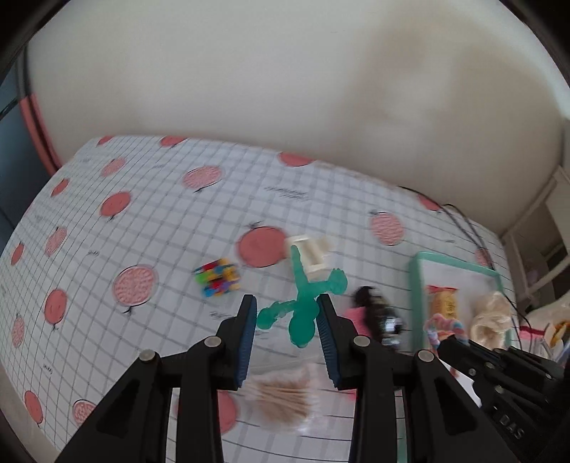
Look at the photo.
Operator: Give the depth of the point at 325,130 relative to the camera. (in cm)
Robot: Approx. 41.8 cm
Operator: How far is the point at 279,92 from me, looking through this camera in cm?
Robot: Approx. 37.2 cm
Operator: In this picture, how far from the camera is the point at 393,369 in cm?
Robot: Approx. 6.4 cm
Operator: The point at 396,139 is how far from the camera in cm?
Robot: Approx. 37.8 cm
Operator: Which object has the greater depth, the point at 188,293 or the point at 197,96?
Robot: The point at 197,96
